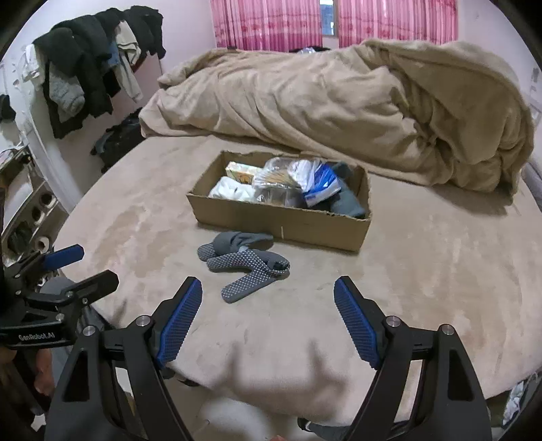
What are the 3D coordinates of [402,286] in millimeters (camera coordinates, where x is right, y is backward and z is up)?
(185, -234, -87)

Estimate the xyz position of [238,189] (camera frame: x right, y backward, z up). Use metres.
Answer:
(-0.045, -0.324, 0.052)

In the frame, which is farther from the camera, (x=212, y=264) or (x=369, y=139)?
(x=369, y=139)

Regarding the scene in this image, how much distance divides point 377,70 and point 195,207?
1.576 ft

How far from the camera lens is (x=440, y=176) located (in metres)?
0.356

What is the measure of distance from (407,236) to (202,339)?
0.338 metres

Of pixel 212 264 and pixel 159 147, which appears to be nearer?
pixel 212 264

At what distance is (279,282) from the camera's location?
0.257 metres

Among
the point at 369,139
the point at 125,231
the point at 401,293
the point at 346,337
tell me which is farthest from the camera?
the point at 369,139

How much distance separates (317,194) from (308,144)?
0.199 metres

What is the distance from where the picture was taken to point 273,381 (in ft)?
0.605

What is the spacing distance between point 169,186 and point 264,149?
0.235 m

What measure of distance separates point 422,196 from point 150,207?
0.560 metres

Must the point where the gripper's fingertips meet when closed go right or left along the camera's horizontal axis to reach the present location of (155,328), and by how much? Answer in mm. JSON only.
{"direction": "left", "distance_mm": 47}

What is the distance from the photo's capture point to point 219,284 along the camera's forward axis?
0.261m

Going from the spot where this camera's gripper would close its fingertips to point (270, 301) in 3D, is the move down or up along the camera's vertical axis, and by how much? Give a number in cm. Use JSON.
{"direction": "down", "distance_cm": 6.0}

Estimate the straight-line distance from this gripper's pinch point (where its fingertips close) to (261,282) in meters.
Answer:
0.125

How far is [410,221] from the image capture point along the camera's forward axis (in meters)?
0.310

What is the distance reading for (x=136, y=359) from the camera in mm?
51

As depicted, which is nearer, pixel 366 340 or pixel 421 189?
pixel 366 340

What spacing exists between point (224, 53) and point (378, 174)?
2.353 ft

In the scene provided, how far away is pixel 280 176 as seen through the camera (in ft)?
0.940

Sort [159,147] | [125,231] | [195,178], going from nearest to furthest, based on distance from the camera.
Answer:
[125,231], [195,178], [159,147]

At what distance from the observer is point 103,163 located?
51.32 inches

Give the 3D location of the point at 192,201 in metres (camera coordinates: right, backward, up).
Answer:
(-0.108, -0.287, 0.030)

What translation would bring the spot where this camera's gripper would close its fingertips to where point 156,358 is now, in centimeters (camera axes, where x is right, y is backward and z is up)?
(-4.3, 7.2, -1.4)

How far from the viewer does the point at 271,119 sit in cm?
43.0
